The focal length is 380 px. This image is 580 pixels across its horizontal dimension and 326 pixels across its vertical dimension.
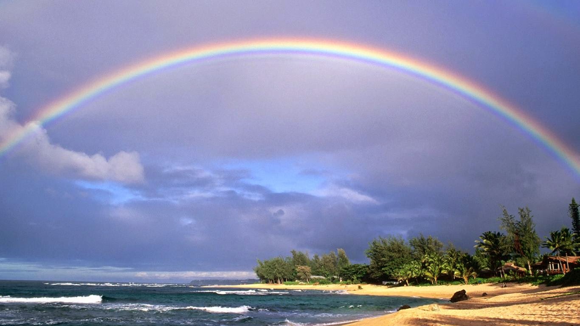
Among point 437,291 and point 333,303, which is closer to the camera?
point 333,303

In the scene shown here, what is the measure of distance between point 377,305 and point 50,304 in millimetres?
39336

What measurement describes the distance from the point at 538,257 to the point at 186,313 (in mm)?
54630

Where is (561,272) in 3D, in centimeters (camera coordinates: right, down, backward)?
(3885, 1564, -5428)

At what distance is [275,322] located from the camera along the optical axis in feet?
96.1

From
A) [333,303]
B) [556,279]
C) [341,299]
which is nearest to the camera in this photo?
[556,279]

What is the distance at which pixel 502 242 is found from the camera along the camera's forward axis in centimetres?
5753

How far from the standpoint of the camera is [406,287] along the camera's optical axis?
75750mm

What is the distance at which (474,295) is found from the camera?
43.2 metres

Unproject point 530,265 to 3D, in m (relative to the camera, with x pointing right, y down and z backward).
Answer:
(32.12, 13.72, -50.75)

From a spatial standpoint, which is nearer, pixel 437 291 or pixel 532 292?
pixel 532 292

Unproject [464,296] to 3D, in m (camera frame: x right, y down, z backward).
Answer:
(15.96, 12.24, -34.66)

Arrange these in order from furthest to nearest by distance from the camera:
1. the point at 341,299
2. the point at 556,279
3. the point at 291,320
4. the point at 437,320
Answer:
the point at 341,299 > the point at 556,279 > the point at 291,320 > the point at 437,320

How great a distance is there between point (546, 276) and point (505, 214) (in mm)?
8568

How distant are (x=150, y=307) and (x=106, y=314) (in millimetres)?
8594

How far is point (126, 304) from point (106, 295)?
2679 centimetres

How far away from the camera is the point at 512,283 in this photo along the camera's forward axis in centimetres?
4934

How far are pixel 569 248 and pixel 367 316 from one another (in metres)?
38.7

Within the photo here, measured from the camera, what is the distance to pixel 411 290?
67000mm

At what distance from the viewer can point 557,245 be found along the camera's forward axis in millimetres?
52094

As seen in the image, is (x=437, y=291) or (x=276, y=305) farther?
(x=437, y=291)

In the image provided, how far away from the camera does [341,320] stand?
28.8 metres

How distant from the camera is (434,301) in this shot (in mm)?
44312
